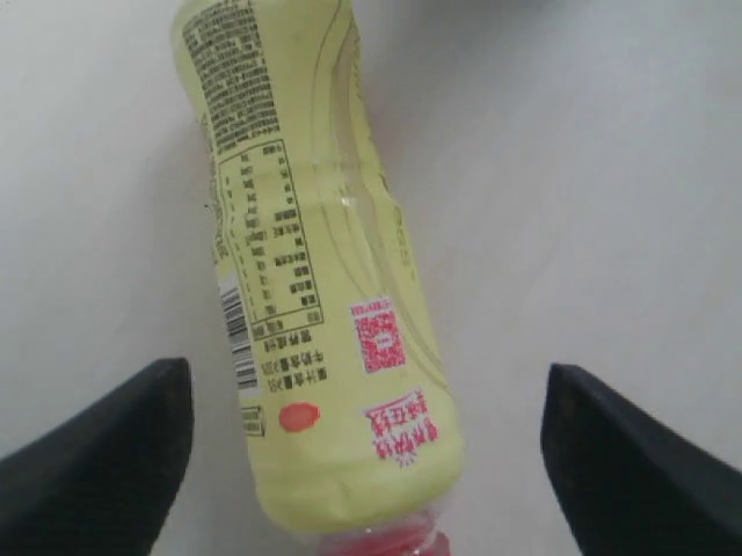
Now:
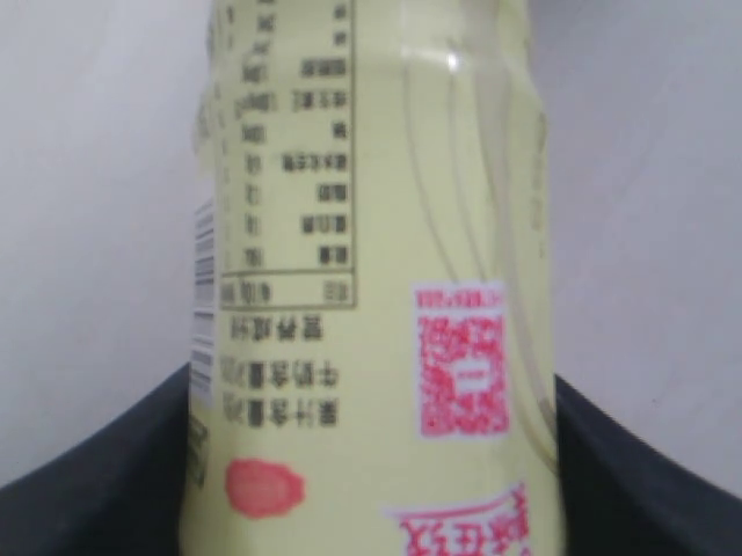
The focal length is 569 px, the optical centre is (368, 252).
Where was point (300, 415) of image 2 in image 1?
moved
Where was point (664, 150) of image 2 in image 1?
[585, 227]
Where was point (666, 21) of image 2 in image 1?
[585, 92]
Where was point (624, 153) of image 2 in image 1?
[543, 229]
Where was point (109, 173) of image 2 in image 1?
out of view
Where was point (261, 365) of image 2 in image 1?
moved
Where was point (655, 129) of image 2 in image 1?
[575, 204]
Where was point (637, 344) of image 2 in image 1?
hidden
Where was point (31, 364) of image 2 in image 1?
out of view
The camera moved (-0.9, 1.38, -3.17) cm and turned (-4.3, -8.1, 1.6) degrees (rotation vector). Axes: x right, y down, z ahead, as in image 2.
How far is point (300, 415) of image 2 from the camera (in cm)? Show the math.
Match in image 1: it moved, so can't triangulate
Estimated depth ~ 6.7 cm
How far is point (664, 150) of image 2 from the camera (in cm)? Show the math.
Match in image 1: (585, 227)
Lens distortion: small
Without the rotation = (585, 227) rotated by (4.3, 8.1, -1.6) degrees = (684, 173)
Parallax in y = 173 - 150 = 23 px
Pixels from centre = 173 - 252 = -79 px
Depth = (focal length * move down - pixels from centre * move ahead) / parallax = (569 * 1.38 - (-79) * (-3.17)) / 23 = (785.22 - 250.43) / 23 = 534.79 / 23 = 23.3 cm
